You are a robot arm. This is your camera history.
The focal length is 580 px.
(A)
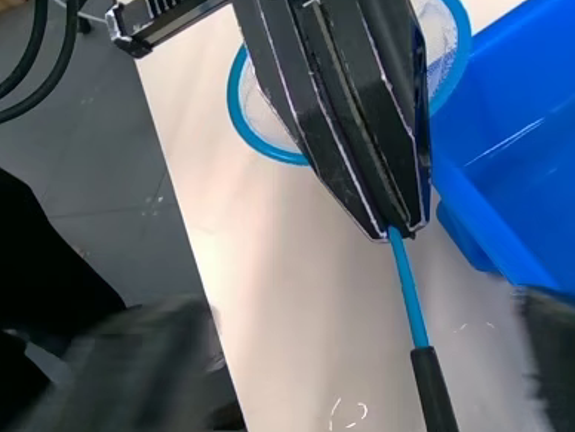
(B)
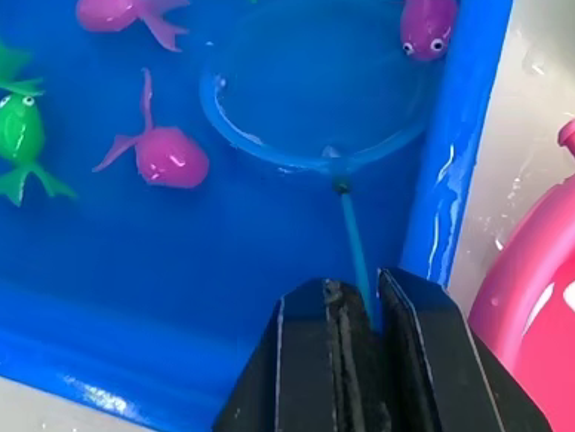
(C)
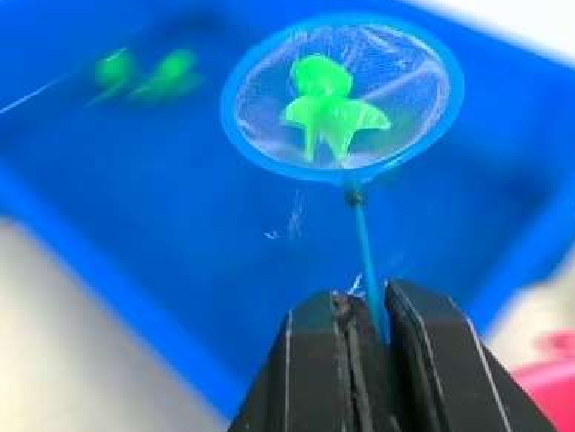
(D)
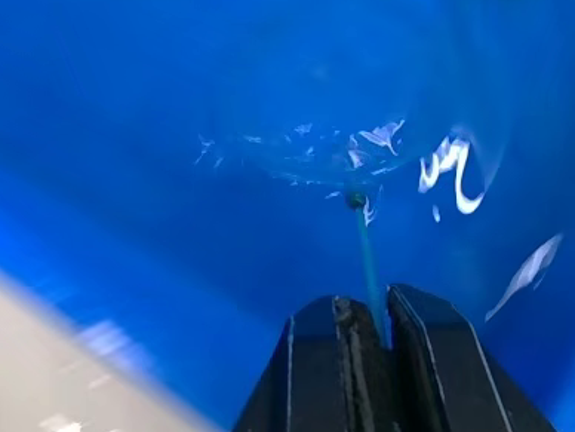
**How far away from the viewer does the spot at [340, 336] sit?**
7.2 centimetres

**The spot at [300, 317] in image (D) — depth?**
7.7 centimetres

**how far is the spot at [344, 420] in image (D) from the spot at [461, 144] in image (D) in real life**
11.6 centimetres

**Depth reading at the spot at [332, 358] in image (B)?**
6.6 centimetres

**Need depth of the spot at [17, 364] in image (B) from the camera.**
11.9 centimetres

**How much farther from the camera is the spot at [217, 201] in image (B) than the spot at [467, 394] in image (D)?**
12.7 centimetres

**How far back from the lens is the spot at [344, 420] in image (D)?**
5.9 centimetres

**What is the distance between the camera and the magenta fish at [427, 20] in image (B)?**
17.9 centimetres

